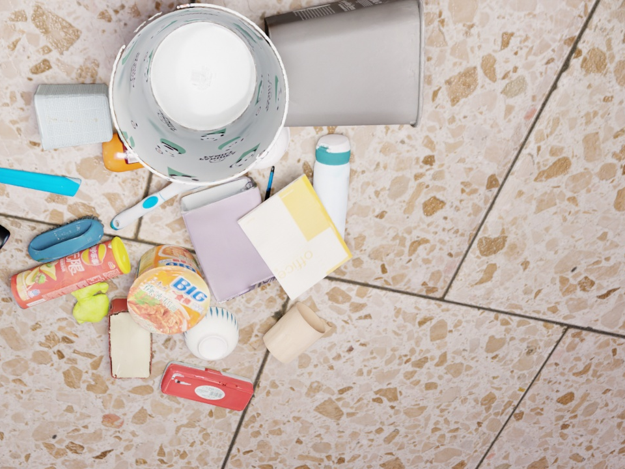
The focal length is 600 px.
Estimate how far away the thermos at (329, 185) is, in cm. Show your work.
Edge pixels: (346, 136), (340, 234)
Actual size parallel to the image plane ≈ 18.0 cm
Apparent size = √((346 − 340)² + (234 − 136)²) = 98 px
Distance from the camera = focal length × actual size / apparent size = 600 × 18.0 / 98 = 110.2 cm
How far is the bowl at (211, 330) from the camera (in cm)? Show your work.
Edge pixels: (194, 355), (234, 315)
Actual size parallel to the image plane ≈ 11.6 cm
Apparent size = √((234 − 194)² + (355 − 315)²) = 57 px
Distance from the camera = focal length × actual size / apparent size = 600 × 11.6 / 57 = 122.1 cm
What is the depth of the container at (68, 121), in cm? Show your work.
Edge pixels: (36, 116), (111, 117)
Actual size parallel to the image plane ≈ 12.1 cm
Apparent size = √((111 − 36)² + (117 − 116)²) = 75 px
Distance from the camera = focal length × actual size / apparent size = 600 × 12.1 / 75 = 96.8 cm
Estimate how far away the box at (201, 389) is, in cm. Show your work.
Edge pixels: (162, 375), (252, 395)
Actual size parallel to the image plane ≈ 20.1 cm
Apparent size = √((252 − 162)² + (395 − 375)²) = 92 px
Distance from the camera = focal length × actual size / apparent size = 600 × 20.1 / 92 = 131.1 cm
